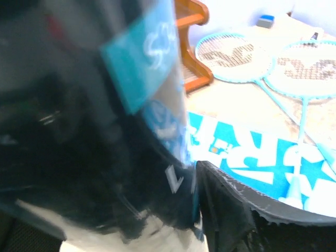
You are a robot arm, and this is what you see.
> Depth estimate for the surface at (227, 228), please. Use metres.
About 0.076 meters
> What's the depth to the surface at (253, 166) (metres)?
About 0.406 meters
> What distance separates the surface at (300, 192) from the camera (metres)?
About 0.357 meters
> Determine whether the surface at (239, 93) is positioned at a distance of less than 1 meter from the camera. Write 1 for yes and 0 for no.
1
> For this image, is the surface at (315, 33) less than 0.31 meters away from the camera? Write 1 for yes and 0 for no.
0
> Depth estimate for the surface at (287, 108), please. Use metres.
About 0.510 meters
> How far apart are the surface at (300, 192) and the surface at (253, 166) in real space, point to point (metres)?
About 0.078 meters
> Based on this photo, what's the distance between the surface at (315, 33) and the surface at (287, 108) (metres)?
About 0.318 meters
